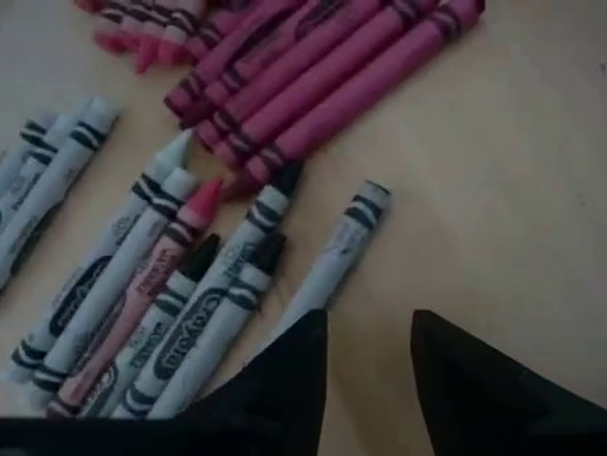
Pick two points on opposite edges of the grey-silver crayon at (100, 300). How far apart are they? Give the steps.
True span ≈ 8.0 cm
Endpoints: (31, 404), (187, 172)
Apparent span = √((187 - 31)² + (404 - 172)²) = 280 px
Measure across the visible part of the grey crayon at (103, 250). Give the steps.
True span ≈ 9.0 cm
Endpoints: (10, 381), (188, 131)
Apparent span = √((188 - 10)² + (381 - 131)²) = 307 px
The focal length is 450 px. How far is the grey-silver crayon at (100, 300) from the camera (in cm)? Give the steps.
Depth = focal length · true span / apparent span = 450 · 8.0 / 280 = 12.9 cm
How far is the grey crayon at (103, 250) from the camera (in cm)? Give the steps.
Depth = focal length · true span / apparent span = 450 · 9.0 / 307 = 13.2 cm
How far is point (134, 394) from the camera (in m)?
0.120
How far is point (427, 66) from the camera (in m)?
0.128
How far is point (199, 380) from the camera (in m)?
0.118
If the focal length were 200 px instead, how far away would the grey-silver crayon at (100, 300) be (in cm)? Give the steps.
Depth = focal length · true span / apparent span = 200 · 8.0 / 280 = 5.7 cm
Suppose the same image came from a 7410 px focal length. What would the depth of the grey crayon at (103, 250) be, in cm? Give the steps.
Depth = focal length · true span / apparent span = 7410 · 9.0 / 307 = 217.2 cm
